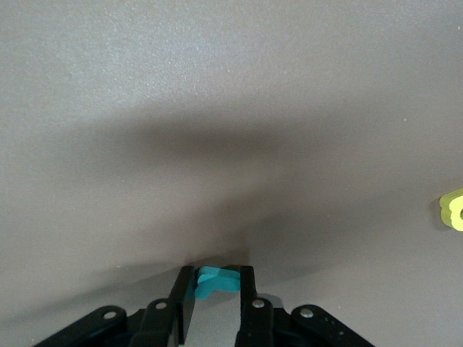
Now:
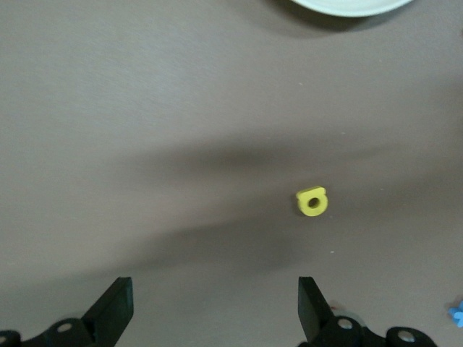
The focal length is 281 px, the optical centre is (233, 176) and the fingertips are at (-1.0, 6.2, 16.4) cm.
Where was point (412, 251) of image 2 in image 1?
out of view
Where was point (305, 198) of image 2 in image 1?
[456, 206]
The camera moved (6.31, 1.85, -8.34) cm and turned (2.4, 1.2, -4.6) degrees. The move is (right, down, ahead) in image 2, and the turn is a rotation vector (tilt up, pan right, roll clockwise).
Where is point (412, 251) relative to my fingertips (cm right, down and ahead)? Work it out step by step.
Match in image 1: out of view, so can't triangulate
Estimated depth ≈ 28.6 cm
Right of the camera ≈ 18.4 cm
Down from the camera ≈ 7.7 cm
Offset = (right, down, depth) - fingertips = (18.4, 7.7, 28.6) - (-1.0, 6.2, 16.4) = (19.4, 1.5, 12.2) cm
Would closing now pinch that exact spot? no
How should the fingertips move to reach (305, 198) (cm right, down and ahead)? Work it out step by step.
Match in image 1: (456, 206)
Lens distortion: small
Corrected for the turn = (456, 206) rotated by (-2.4, -1.2, 4.6) degrees = (444, 235)
Shift in x = 444 - 305 = 139 px
Pixels from centre = 444 - 233 = 211 px
Depth = (focal length × move right - pixels from centre × move ahead) / shift = (281 × 6.31 - 211 × (-8.34)) / 139 = (1773.11 - (-1759.74)) / 139 = 3532.85 / 139 = 25.4 cm
Right of the camera = (x - centre x) × depth / focal length = (305 - 233) × 25.4 / 281 = 6.5 cm
Down from the camera = (y - centre y) × depth / focal length = (198 - 176) × 25.4 / 281 = 2.0 cm
Offset = (right, down, depth) - fingertips = (6.5, 2.0, 25.4) - (-1.0, 6.2, 16.4) = (7.5, -4.2, 9.0) cm
Would closing now pinch that exact spot? no
